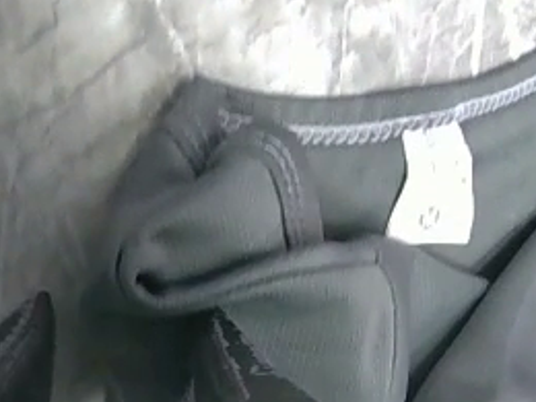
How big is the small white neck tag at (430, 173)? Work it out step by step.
True size ≈ 2.8 cm
Opposite edges: (430, 128), (430, 242)
Apparent size = 242 - 128 = 114 px
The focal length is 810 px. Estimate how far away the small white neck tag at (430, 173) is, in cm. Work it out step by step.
Depth = focal length · true size / apparent size = 810 · 2.8 / 114 = 19.9 cm
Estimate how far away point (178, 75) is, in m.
0.161
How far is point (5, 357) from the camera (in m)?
0.112
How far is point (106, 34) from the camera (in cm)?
15.1
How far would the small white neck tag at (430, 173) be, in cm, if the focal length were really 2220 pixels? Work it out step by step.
Depth = focal length · true size / apparent size = 2220 · 2.8 / 114 = 54.5 cm
